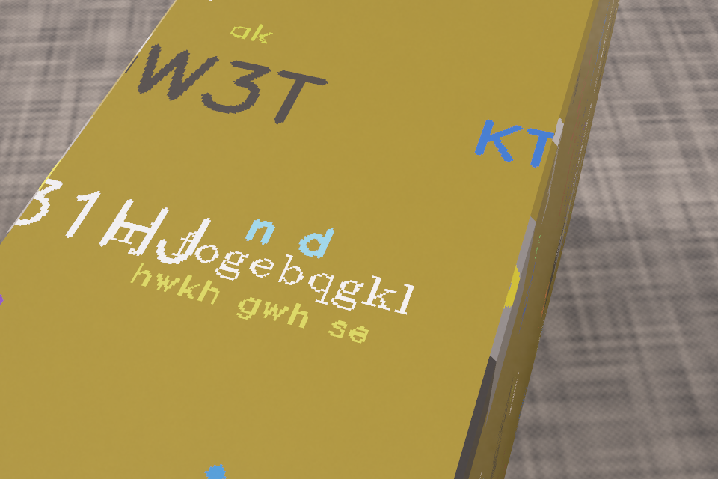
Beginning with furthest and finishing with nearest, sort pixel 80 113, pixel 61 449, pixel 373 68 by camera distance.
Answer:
1. pixel 80 113
2. pixel 373 68
3. pixel 61 449

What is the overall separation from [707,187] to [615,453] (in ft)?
0.411

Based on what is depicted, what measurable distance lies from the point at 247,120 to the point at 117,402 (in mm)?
44

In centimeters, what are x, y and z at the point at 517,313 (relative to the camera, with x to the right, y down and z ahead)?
(2.1, 1.0, 13.5)

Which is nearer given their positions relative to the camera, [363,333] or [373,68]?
[363,333]

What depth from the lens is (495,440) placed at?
0.165m

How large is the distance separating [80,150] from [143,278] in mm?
23

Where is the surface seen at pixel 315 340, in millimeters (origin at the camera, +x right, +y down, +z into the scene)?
(-5, 11, 112)

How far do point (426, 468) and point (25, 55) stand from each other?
0.390 m

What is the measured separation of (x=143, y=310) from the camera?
0.115 meters

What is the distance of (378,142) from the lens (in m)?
0.132

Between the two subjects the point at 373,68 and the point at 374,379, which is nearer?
the point at 374,379

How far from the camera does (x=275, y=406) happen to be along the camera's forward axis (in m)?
0.107

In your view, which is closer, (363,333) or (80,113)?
(363,333)

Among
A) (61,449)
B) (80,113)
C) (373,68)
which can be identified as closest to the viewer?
(61,449)

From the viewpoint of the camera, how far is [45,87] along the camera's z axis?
434 mm

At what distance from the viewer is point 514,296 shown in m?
0.117

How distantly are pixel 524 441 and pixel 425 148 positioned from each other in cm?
21.1

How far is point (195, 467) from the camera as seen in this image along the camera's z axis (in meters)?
0.102

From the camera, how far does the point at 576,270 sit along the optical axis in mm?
369

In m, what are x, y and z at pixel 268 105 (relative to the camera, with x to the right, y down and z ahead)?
(-0.012, -0.018, 0.137)

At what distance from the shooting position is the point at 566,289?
36.3 centimetres
